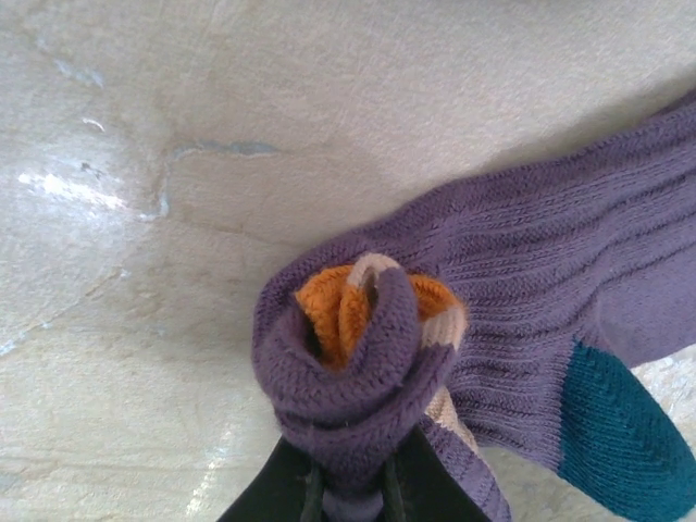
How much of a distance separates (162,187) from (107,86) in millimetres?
19

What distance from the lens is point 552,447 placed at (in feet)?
0.36

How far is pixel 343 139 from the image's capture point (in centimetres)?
8.5

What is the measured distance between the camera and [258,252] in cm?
9.2

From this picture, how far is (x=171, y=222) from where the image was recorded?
8.5 centimetres

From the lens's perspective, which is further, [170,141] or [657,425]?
[657,425]

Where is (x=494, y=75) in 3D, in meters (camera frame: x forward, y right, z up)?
(0.085, 0.030, 0.037)

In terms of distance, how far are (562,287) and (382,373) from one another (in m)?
0.06

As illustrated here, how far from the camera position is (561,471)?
0.364 ft

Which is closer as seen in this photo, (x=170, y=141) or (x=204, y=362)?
(x=170, y=141)

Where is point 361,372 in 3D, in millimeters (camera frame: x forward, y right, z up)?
(68, 3, -18)

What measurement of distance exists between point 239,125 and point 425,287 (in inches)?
1.89

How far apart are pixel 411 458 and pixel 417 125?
6.2 cm

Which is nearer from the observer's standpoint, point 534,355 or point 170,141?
point 170,141

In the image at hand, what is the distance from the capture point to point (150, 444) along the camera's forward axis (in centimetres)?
11.2

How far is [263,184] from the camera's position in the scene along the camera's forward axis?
0.280 ft

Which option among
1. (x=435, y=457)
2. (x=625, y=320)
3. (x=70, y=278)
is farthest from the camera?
(x=625, y=320)

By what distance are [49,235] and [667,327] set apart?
15.7 cm

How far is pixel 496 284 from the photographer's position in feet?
0.32

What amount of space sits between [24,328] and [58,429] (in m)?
0.03

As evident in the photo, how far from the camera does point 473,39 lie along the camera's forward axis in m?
0.08

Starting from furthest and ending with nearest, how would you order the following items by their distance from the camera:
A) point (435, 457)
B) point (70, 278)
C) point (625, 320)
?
point (625, 320)
point (70, 278)
point (435, 457)

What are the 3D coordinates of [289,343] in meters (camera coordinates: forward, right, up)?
(0.075, -0.009, -0.015)
